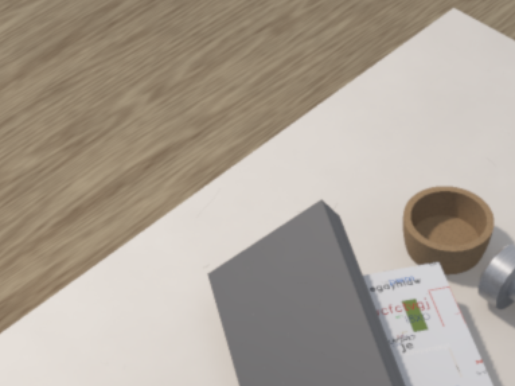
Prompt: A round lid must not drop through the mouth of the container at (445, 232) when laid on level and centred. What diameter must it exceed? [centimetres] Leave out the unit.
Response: 4.7

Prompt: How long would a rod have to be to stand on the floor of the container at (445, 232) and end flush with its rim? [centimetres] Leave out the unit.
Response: 2.0

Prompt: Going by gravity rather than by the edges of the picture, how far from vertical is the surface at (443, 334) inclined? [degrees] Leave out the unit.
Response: 90

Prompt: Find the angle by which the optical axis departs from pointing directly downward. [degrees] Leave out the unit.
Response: 45

